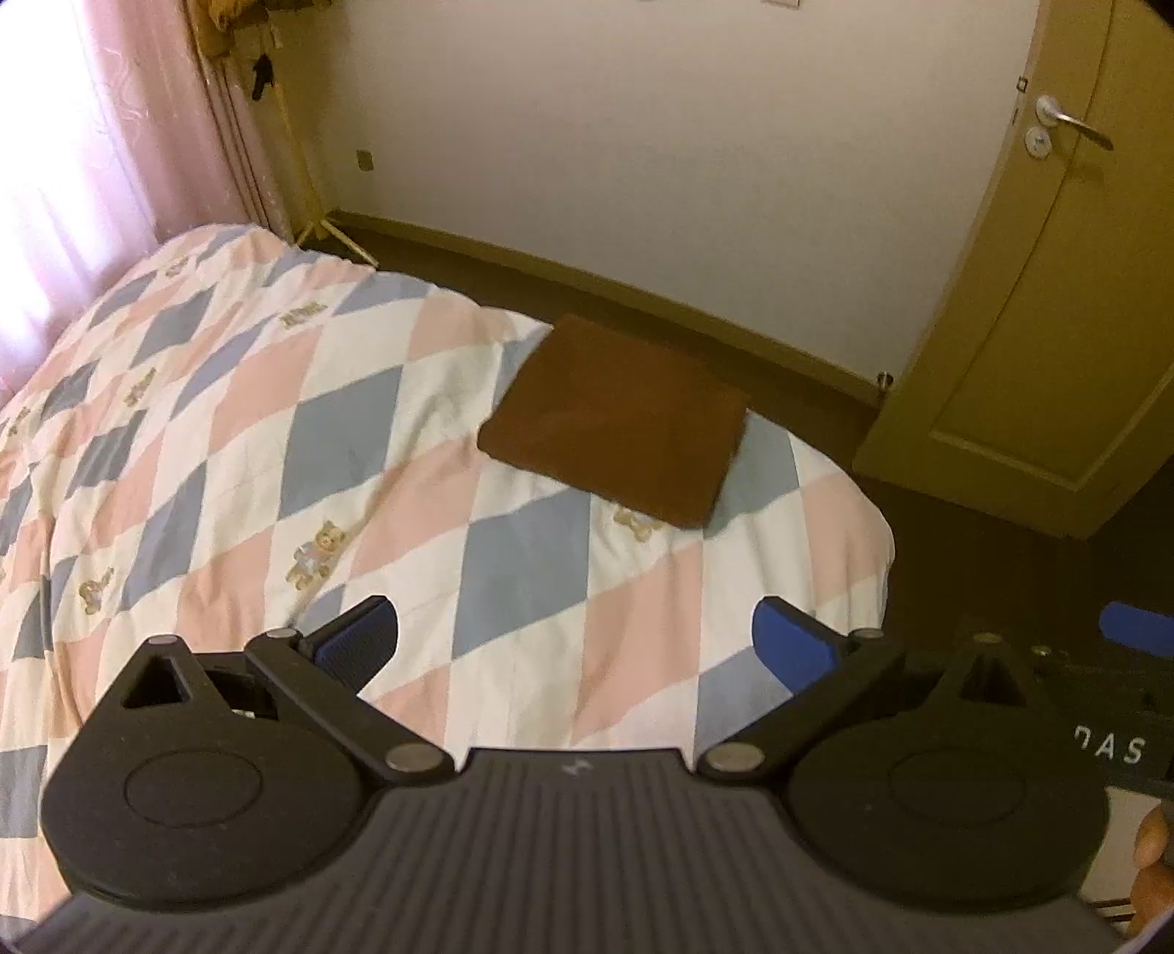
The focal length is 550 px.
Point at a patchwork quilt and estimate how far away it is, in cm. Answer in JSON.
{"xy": [242, 448], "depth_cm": 57.0}
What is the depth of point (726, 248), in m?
1.380
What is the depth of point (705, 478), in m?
0.567
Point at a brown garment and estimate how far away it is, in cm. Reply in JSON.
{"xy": [605, 412], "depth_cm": 60.8}
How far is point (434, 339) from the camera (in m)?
0.679
